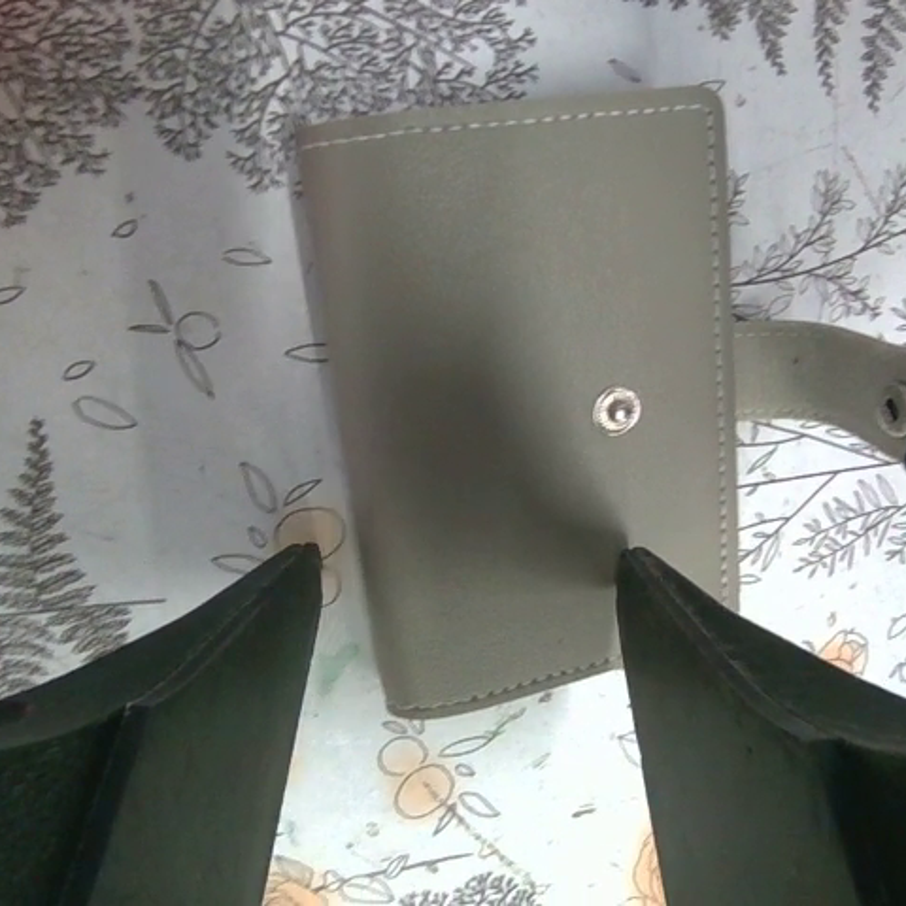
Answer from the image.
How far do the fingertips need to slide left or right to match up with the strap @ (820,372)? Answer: For the strap @ (820,372): 6.8 centimeters right.
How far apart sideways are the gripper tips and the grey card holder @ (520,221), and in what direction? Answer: For the grey card holder: 0.8 centimeters right.
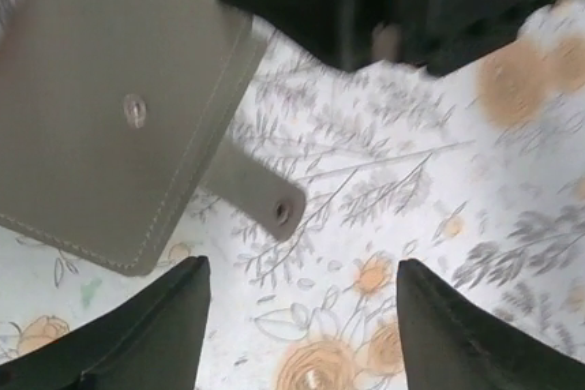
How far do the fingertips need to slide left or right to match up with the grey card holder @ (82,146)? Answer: For the grey card holder: 7.4 centimeters left.
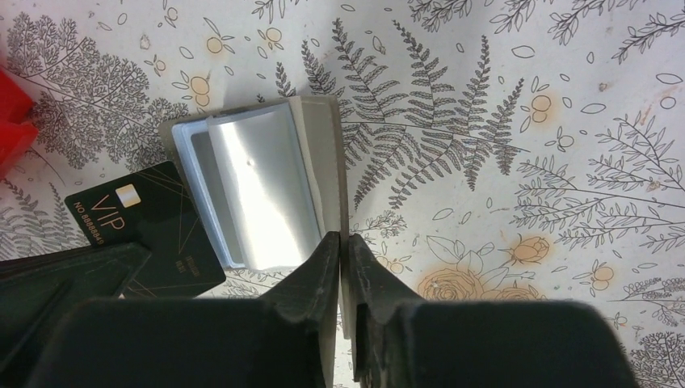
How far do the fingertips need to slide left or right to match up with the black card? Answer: For the black card: 11.4 centimeters left.
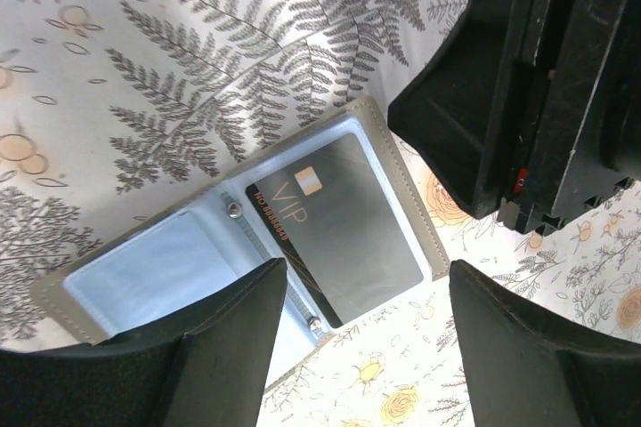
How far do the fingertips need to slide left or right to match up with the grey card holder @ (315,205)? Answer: For the grey card holder: 2.5 centimeters left.
